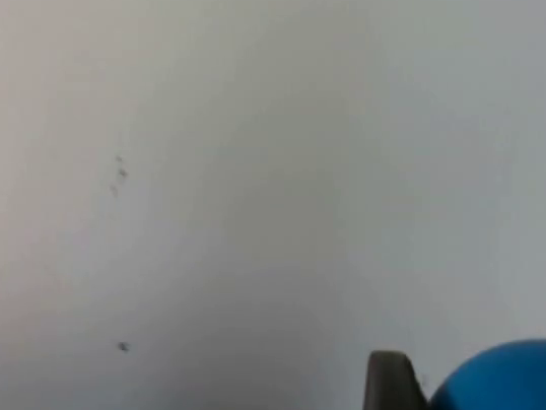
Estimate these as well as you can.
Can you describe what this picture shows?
I see a plain pale grey surface with a few small dark marks, and at the bottom right a dark gripper finger next to part of a smooth, rounded blue object.

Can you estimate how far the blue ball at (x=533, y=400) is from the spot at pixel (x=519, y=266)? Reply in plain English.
That's roughly 0.208 meters.

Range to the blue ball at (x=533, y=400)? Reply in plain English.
Roughly 0.095 meters from the viewpoint.

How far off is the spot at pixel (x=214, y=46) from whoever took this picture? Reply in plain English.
It's 0.299 meters away.

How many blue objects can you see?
Just one

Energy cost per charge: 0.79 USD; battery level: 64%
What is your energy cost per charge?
My energy cost per charge is 0.79 USD.

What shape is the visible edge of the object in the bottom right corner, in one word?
Curved

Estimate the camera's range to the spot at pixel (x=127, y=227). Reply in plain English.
0.297 meters from the camera.

